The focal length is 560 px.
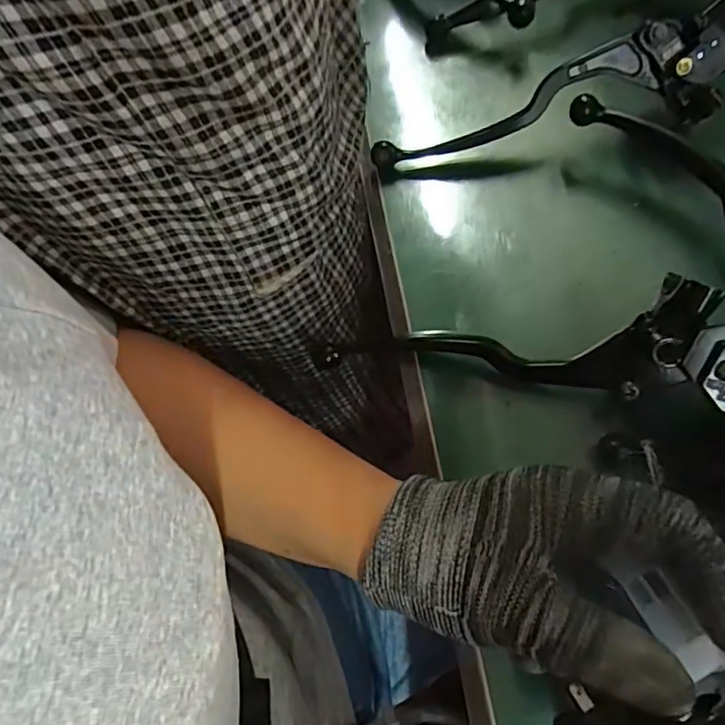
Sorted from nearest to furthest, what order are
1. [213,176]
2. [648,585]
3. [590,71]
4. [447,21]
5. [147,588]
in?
[147,588], [648,585], [213,176], [590,71], [447,21]

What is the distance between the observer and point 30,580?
5.73 inches

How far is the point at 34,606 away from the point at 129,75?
175 millimetres

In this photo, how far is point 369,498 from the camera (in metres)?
0.25

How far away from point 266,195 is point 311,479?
0.444ft

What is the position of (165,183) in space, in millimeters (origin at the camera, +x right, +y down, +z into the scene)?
(-83, -76, 253)

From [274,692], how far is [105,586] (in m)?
0.16

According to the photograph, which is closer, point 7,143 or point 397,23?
point 7,143

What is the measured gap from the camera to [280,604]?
13.26 inches

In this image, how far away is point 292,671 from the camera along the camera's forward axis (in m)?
0.30

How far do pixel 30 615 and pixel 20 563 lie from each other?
0.045 feet

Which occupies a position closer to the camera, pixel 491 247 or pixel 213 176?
pixel 213 176

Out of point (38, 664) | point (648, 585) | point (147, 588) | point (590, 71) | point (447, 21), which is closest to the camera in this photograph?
point (38, 664)

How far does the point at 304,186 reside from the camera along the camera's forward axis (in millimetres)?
281

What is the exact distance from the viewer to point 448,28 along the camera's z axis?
406 millimetres

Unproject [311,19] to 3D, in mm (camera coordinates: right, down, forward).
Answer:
(-20, -146, 251)

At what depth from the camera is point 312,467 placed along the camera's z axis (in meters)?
0.27

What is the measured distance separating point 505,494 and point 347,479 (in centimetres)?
7.8

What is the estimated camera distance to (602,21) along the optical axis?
42.1cm

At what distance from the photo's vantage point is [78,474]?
0.17 meters

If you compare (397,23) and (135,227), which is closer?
(135,227)

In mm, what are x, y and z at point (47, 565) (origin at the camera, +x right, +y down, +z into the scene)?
(-81, 53, 150)

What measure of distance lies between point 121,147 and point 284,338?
0.15 m
